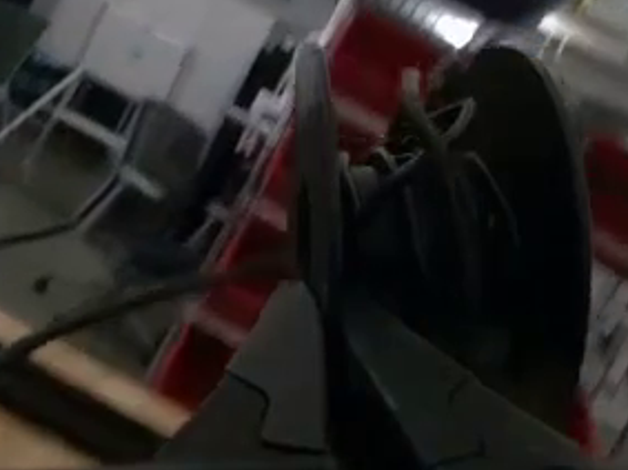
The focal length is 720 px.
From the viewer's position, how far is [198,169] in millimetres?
3307

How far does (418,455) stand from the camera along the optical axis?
6.6 centimetres

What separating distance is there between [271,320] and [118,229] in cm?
317.0

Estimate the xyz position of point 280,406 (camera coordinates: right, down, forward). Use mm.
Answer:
(-3, 16, 68)

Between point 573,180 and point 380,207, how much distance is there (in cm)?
3.1

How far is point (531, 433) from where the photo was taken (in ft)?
0.215

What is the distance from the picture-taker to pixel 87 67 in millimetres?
4398

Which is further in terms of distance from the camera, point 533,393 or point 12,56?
point 12,56

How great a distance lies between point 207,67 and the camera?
4433 millimetres

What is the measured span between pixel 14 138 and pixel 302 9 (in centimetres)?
200.9

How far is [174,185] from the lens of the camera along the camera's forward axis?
3.256 metres

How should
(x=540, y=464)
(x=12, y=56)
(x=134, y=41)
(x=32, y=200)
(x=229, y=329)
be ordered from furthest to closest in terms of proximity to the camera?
(x=134, y=41) → (x=32, y=200) → (x=12, y=56) → (x=229, y=329) → (x=540, y=464)

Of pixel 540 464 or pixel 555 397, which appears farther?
pixel 555 397

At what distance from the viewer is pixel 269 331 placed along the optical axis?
86mm

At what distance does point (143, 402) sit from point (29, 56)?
2.546 meters

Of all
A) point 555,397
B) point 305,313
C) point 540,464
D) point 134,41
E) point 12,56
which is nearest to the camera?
point 540,464

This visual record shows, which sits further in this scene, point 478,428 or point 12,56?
point 12,56

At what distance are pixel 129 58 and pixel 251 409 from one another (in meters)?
4.632

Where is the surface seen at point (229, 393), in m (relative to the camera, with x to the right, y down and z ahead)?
(-0.008, 0.015, 0.071)

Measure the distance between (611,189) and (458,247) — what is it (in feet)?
6.212

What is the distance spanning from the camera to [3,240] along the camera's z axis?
3.344 meters

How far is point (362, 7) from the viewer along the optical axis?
2.029 metres

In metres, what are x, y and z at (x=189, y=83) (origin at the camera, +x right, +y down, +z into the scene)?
(-0.782, -0.954, 4.423)
